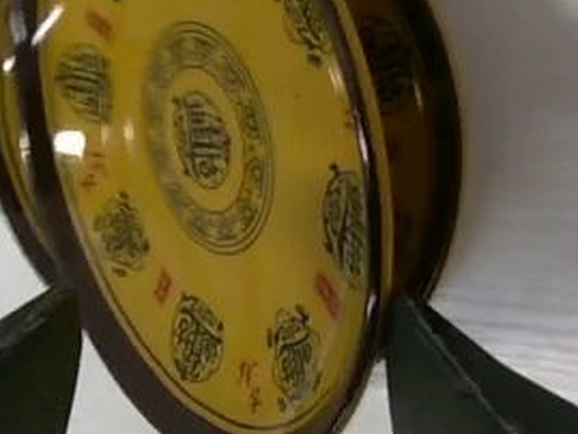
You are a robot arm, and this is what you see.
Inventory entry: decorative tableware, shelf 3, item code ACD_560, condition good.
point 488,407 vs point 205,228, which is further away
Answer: Point 205,228
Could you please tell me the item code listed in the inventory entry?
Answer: ACD_560
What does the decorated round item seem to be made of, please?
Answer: Glazed ceramic or glossy plastic
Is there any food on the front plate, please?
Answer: No, there isn't.
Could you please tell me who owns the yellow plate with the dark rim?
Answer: I can't tell who owns it from the photo.
